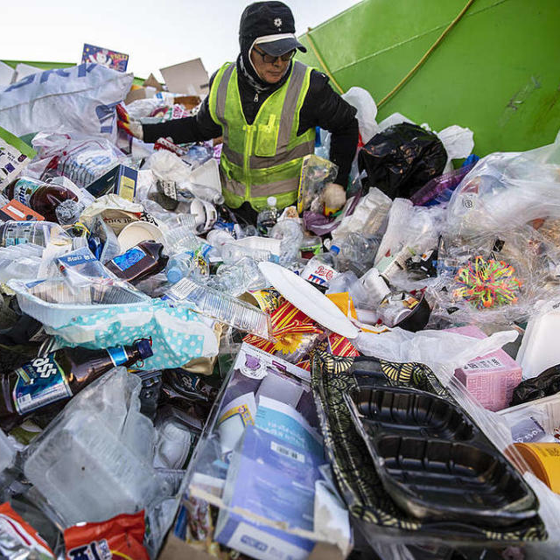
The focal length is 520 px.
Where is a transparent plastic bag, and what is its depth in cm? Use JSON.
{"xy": [500, 276], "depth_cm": 104.8}
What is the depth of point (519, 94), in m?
1.45
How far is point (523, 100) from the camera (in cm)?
143.7
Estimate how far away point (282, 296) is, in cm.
100.6
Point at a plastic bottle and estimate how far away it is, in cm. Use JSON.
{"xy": [52, 379], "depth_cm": 75.6}
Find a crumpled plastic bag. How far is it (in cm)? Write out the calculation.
Position in the image: (143, 322)
Opposite edges: (45, 327), (217, 341)
Apparent size = √((217 − 45)² + (341 − 327)²) = 173 px
True size ≈ 27.3 cm
Distance = focal length × true size ÷ apparent size = 520 × 27.3 ÷ 173 = 82.1 cm
